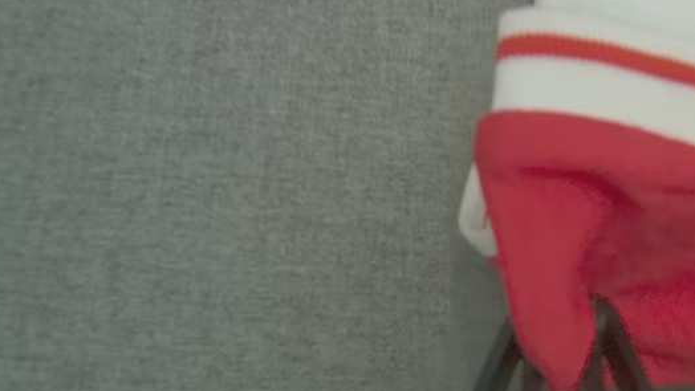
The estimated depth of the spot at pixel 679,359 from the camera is 10.8 cm.
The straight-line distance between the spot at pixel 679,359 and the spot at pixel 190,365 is 9.2 cm.
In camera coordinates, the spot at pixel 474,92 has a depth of 14.0 cm.
